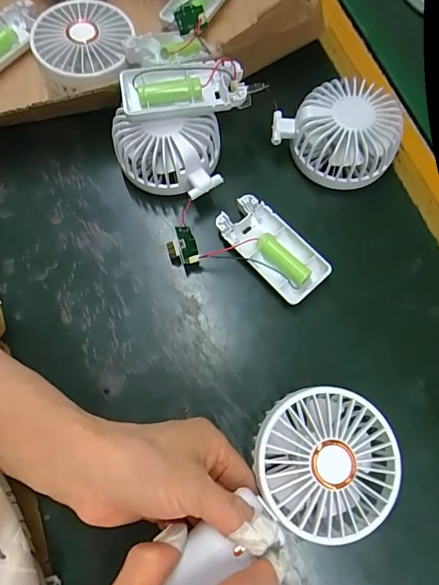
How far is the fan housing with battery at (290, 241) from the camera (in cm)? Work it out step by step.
Endpoints: (221, 211), (307, 296)
Actual size ≈ 9.7 cm
Size in the image = √((307 - 221)² + (296 - 211)²) = 121 px
Focal length ≈ 410 px
Depth = focal length × actual size / size in the image = 410 × 9.7 / 121 = 32.9 cm
